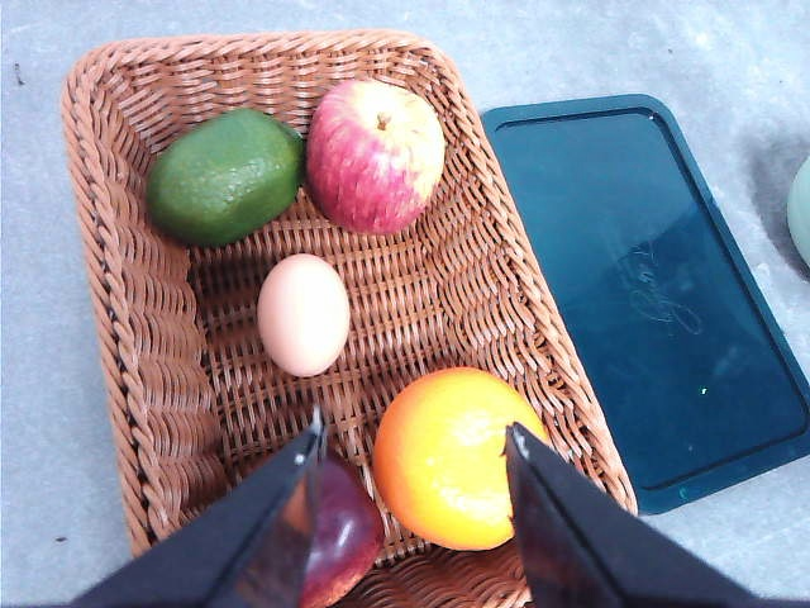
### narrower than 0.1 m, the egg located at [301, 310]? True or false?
true

